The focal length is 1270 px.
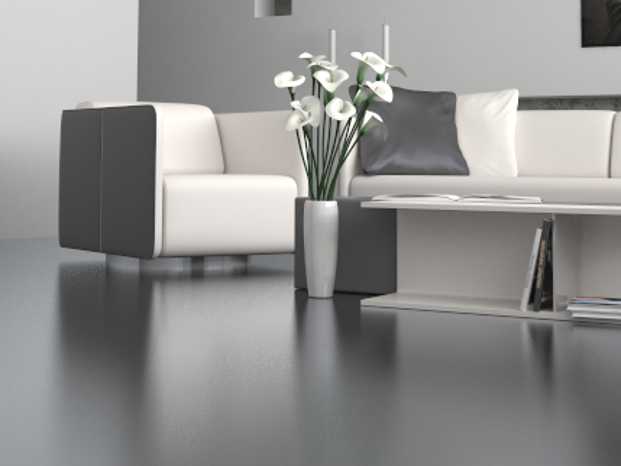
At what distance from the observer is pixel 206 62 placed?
30.6 ft

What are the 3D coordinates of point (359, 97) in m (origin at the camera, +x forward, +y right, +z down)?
(4.10, 0.16, -0.43)

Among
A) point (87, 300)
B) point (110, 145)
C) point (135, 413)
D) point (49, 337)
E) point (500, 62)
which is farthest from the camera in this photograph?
point (500, 62)

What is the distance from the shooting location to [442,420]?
225 centimetres

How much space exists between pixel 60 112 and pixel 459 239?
3745 mm

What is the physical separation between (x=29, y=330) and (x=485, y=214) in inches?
60.9

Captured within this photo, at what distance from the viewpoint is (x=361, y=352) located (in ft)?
9.91

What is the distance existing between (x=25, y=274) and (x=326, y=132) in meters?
4.27

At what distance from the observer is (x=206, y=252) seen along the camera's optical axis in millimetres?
5158

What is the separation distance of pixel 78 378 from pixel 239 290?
6.04 ft

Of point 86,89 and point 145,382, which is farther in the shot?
point 86,89

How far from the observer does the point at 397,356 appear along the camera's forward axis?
9.74 ft

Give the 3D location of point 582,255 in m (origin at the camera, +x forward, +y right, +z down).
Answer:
(3.98, 0.82, 0.06)

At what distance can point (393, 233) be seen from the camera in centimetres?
429

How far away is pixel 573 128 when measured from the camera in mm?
6166

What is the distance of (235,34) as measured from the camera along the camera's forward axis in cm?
920

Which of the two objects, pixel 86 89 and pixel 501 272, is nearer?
pixel 501 272

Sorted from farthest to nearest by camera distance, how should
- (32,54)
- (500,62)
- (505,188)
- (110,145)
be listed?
(500,62), (32,54), (505,188), (110,145)

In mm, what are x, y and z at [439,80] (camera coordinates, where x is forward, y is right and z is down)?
(8437, 849, -1008)

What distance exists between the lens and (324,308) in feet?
12.8

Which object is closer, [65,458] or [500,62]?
[65,458]

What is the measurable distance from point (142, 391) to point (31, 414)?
0.29m

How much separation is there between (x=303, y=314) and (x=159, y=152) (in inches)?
58.5
